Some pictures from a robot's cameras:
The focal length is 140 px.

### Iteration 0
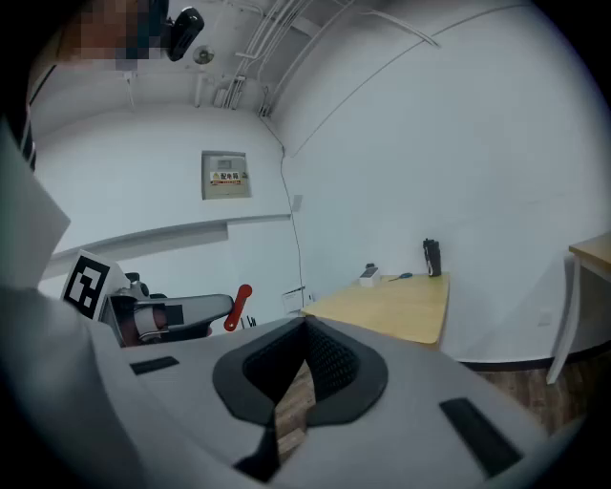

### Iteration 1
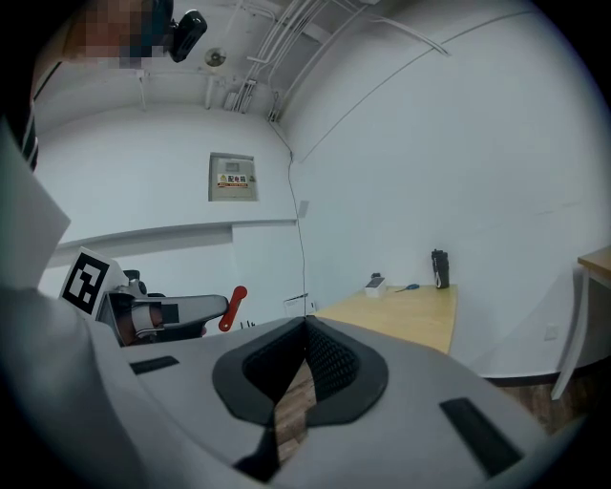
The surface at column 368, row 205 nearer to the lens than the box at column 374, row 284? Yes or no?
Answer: No
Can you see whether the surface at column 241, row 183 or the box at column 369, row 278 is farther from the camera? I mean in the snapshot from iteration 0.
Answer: The surface at column 241, row 183
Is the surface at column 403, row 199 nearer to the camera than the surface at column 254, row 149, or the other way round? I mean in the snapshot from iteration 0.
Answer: The surface at column 403, row 199
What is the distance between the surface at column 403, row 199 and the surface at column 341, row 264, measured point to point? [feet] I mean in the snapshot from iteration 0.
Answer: Approximately 2.3 ft
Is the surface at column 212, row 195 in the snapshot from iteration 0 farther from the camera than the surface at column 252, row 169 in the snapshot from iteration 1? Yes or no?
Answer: No
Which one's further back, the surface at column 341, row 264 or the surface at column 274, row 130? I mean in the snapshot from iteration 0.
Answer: The surface at column 274, row 130
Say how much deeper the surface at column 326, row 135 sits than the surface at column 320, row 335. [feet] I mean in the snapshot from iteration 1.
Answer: Approximately 3.5 ft
